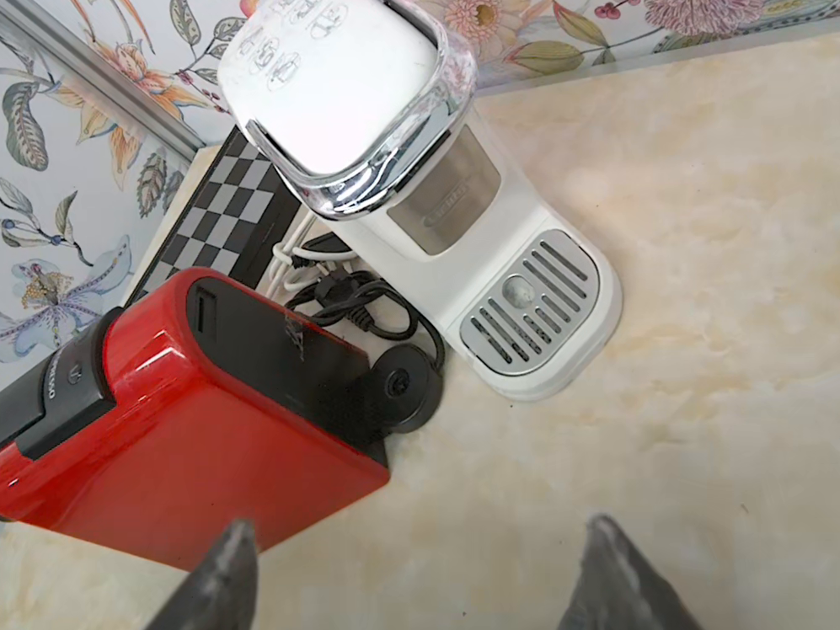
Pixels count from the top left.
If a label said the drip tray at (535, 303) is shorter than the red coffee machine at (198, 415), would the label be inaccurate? no
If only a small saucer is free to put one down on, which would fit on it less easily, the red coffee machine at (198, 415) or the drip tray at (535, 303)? the red coffee machine
